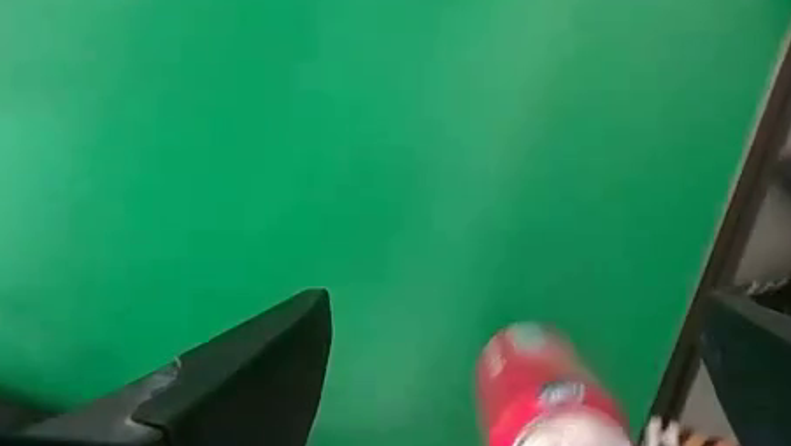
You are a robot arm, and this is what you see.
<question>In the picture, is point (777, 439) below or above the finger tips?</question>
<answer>below</answer>
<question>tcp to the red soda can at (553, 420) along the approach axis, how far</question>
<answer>roughly 9.4 cm</answer>
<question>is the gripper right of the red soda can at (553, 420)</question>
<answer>no</answer>
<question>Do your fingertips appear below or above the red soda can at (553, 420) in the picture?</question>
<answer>above</answer>
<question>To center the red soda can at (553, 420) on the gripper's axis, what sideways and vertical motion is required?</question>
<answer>right: 2.5 cm, down: 10.4 cm</answer>
